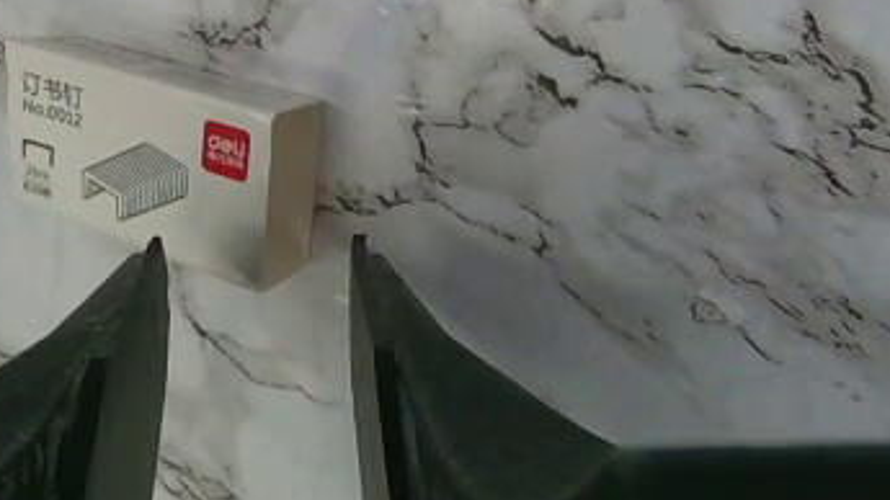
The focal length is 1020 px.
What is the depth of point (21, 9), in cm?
19.0
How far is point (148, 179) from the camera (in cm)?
16.5
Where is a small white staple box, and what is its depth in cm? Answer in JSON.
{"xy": [132, 145], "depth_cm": 16.5}
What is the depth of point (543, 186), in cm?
14.7
